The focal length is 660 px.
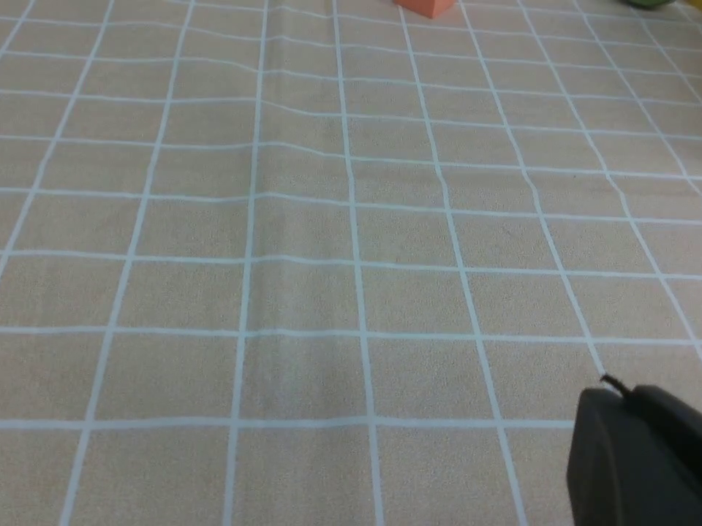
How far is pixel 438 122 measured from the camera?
386mm

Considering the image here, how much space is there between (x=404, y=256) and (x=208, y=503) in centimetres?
13.9

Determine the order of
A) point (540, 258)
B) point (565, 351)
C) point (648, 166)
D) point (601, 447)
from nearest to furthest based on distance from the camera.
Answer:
point (601, 447), point (565, 351), point (540, 258), point (648, 166)

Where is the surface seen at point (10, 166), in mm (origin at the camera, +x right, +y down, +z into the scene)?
(-155, -44, 307)

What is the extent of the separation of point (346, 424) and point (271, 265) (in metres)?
0.083

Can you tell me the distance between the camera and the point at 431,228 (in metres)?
0.315

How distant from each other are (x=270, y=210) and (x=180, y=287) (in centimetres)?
6.2

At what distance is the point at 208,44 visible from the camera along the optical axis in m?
0.414

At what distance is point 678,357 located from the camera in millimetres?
276

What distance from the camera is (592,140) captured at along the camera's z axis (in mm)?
395

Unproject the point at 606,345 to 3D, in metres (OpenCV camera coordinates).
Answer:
(0.107, 0.035, 0.276)

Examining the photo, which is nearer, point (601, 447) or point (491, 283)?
point (601, 447)

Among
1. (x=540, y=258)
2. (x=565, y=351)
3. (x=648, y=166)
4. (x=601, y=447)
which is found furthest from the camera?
(x=648, y=166)

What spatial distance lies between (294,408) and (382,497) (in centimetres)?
4.4

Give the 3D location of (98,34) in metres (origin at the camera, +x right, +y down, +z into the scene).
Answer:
(-0.152, -0.138, 0.405)

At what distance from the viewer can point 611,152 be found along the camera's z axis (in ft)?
1.273

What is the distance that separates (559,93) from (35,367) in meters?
0.350

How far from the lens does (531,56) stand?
466mm

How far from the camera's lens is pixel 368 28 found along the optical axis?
464mm

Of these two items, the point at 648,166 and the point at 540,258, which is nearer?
the point at 540,258

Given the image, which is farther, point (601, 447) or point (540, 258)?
point (540, 258)

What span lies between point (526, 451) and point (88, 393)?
0.154m

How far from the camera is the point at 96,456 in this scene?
0.694 feet
